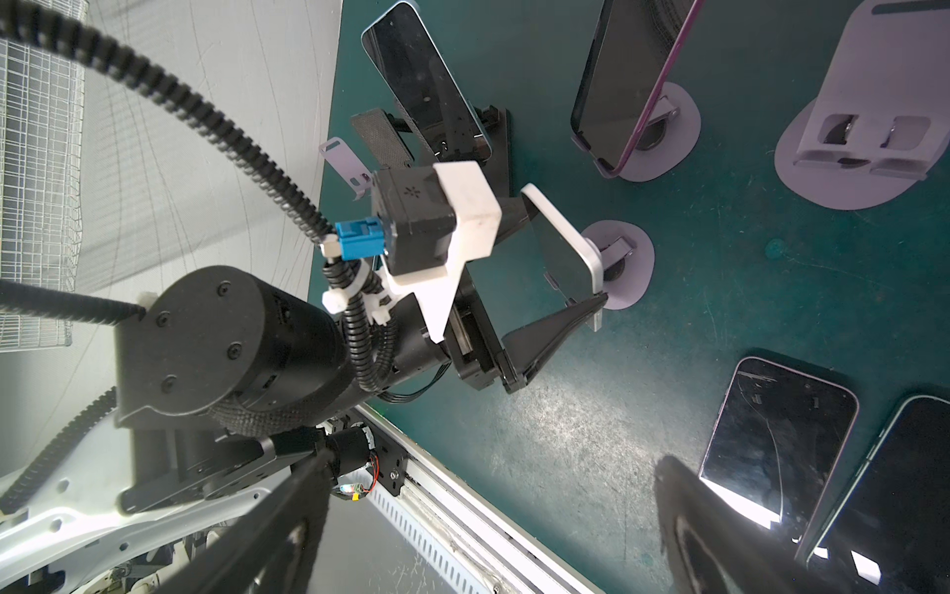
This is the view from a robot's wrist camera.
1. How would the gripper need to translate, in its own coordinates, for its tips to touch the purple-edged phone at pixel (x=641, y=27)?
right: 0.102 m / up: 0.132 m / forward: 0.206 m
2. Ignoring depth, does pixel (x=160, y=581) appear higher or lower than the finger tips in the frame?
lower
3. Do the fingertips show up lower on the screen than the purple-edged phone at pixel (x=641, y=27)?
yes
